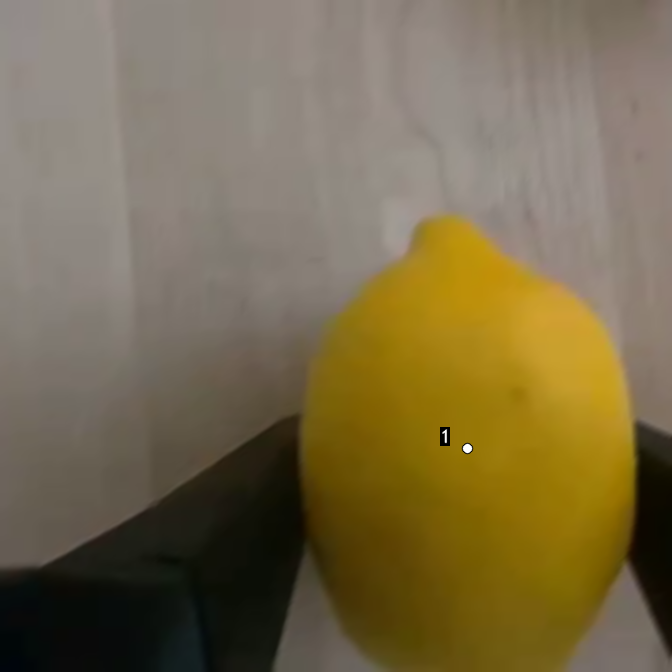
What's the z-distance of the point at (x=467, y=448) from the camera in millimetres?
74

